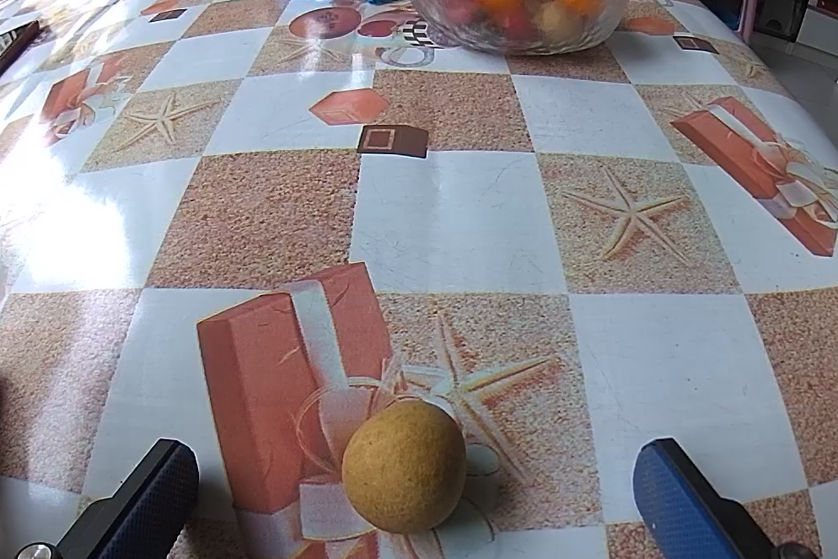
The tan round fruit @ 405,459: how wide? Give it in m. Reply in plain English.
To fit around the tan round fruit @ 405,459, the fingers should spread 0.024 metres.
